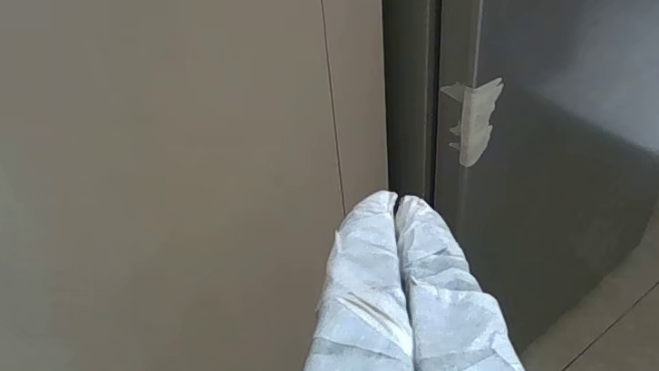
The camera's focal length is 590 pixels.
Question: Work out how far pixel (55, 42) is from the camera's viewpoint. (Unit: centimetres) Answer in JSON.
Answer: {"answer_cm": 41.6}

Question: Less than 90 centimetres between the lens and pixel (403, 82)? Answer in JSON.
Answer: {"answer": true}

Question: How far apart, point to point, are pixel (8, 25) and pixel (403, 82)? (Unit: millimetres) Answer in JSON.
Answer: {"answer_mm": 397}

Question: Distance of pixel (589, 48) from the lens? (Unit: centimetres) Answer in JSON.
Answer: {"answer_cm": 72.1}

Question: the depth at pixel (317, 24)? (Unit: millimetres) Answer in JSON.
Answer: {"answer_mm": 559}

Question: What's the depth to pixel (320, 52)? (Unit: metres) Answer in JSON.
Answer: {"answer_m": 0.577}

